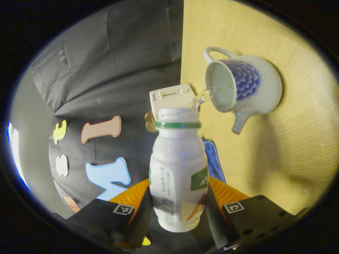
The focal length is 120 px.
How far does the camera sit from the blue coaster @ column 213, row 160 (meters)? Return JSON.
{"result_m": 0.328}

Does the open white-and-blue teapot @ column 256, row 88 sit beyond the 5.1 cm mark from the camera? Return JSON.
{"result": true}

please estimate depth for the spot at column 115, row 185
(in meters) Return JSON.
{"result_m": 0.431}

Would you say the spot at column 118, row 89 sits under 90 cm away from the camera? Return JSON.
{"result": true}

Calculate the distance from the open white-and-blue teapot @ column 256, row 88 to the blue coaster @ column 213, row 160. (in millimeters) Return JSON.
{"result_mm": 305}

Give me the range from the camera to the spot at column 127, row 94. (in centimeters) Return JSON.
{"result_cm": 61.5}

